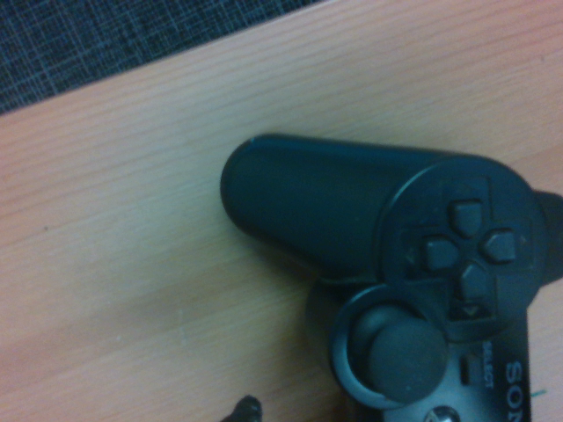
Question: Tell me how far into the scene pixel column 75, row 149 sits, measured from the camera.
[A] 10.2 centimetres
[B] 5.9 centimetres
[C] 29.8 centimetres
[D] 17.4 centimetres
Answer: D

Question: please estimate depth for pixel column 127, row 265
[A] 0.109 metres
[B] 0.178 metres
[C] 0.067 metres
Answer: B

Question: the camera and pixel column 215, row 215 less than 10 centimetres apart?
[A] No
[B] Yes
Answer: A

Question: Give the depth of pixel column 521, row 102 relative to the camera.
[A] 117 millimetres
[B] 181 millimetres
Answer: B

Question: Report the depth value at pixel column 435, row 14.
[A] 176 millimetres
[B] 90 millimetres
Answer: A

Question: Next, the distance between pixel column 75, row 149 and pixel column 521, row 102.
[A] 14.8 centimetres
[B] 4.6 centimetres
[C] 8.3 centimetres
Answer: A

